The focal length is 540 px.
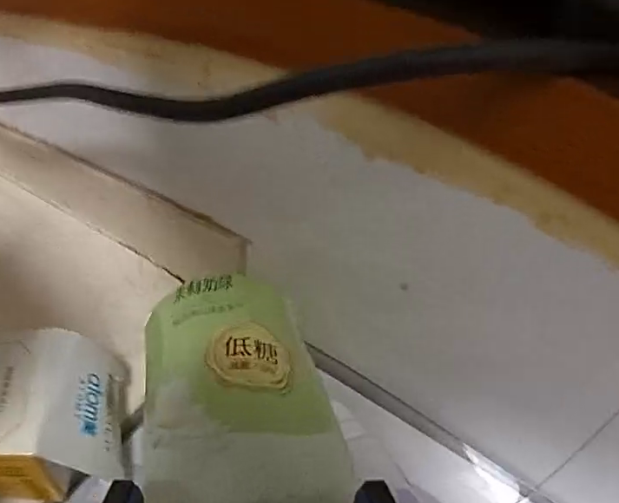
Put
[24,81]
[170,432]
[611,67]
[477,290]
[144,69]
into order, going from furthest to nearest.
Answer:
[24,81]
[144,69]
[477,290]
[170,432]
[611,67]

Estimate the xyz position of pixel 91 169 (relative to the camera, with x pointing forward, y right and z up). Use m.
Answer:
(0.245, -0.104, 0.043)

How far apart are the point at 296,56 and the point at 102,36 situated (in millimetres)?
89

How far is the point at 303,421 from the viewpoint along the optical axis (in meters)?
0.139

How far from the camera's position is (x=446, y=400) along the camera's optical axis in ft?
0.625

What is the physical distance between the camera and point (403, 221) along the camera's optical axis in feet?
0.527

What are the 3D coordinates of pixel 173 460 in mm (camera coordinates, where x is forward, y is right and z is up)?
(128, -35, -54)

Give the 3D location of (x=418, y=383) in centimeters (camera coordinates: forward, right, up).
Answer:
(19.5, 4.2, -4.9)

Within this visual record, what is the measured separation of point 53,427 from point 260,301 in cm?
7.9

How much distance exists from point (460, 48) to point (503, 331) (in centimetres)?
8.9

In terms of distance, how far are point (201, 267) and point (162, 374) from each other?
8.9 centimetres

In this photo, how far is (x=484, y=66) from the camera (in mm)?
107

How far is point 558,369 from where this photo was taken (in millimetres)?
151

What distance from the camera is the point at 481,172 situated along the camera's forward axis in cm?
13.5

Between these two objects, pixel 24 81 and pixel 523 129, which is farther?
pixel 24 81

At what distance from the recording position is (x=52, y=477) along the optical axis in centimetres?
15.0

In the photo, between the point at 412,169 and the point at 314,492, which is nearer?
the point at 314,492

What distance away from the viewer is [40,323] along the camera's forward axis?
0.221m

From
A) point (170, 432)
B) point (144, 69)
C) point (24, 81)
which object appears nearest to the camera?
point (170, 432)

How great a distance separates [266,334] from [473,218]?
0.070m

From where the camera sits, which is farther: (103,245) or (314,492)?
(103,245)

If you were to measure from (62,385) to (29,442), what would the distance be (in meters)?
0.023

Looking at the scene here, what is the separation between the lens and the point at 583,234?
0.411ft
